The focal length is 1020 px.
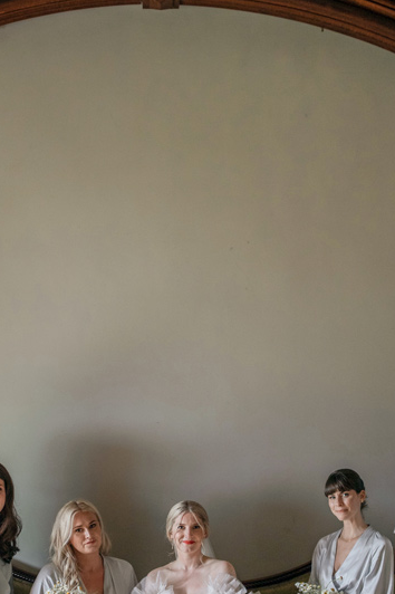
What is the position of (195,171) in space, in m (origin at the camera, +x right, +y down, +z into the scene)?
(-0.01, -0.69, 5.76)

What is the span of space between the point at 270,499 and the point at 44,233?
1929 mm

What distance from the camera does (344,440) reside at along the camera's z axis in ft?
18.4

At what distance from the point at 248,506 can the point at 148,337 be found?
1.08 metres

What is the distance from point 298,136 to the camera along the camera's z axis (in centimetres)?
582

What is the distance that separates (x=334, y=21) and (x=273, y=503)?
2672 mm

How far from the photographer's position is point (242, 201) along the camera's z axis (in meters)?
5.75

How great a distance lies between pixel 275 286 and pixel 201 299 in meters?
0.42

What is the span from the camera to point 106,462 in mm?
5521

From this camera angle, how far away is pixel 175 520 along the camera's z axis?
4790 mm

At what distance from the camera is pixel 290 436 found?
18.3 ft

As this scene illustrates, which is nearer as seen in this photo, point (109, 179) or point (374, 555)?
point (374, 555)

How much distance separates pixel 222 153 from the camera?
5785mm

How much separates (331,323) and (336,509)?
1.15m

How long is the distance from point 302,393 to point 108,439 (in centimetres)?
110

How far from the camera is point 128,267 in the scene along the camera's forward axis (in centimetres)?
567

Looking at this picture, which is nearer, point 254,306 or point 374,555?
point 374,555

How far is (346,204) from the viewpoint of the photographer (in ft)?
19.0

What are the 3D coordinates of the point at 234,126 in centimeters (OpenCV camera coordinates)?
(21, -94, 581)

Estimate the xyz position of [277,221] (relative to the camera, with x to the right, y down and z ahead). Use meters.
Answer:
(0.44, -0.41, 5.75)
